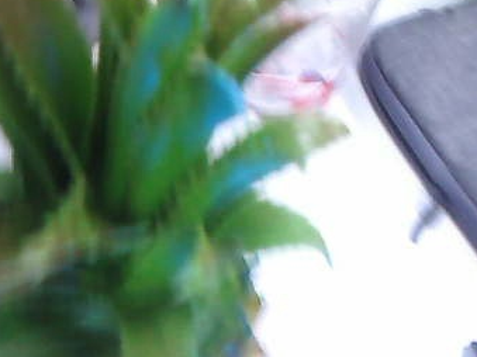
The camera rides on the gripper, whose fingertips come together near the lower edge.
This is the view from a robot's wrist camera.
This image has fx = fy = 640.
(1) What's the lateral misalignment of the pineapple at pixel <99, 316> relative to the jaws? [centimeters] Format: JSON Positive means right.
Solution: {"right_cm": -3.0}
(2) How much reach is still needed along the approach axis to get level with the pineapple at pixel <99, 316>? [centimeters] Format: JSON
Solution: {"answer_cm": 3.5}
